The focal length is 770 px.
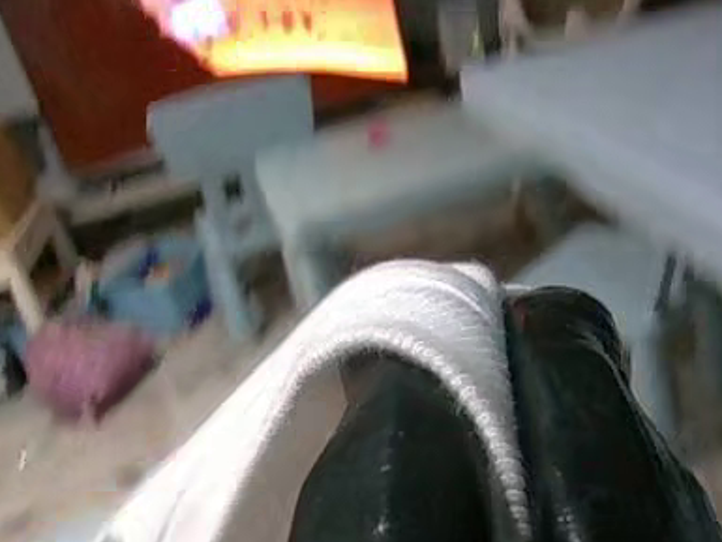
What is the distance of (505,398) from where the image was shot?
0.067 metres

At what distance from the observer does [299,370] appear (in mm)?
81

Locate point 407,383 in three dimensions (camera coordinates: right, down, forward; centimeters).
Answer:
(0.4, 1.0, 6.7)

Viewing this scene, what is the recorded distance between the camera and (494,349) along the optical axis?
72 mm

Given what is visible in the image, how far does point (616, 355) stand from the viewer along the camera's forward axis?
0.256 ft

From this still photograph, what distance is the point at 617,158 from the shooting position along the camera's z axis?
0.493m

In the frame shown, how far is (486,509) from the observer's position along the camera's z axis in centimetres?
6.1

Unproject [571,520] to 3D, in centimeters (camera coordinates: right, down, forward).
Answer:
(1.6, 1.9, 5.7)

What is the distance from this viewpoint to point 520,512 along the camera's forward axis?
0.196 ft

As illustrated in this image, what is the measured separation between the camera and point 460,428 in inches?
2.49

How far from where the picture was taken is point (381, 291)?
3.20 inches
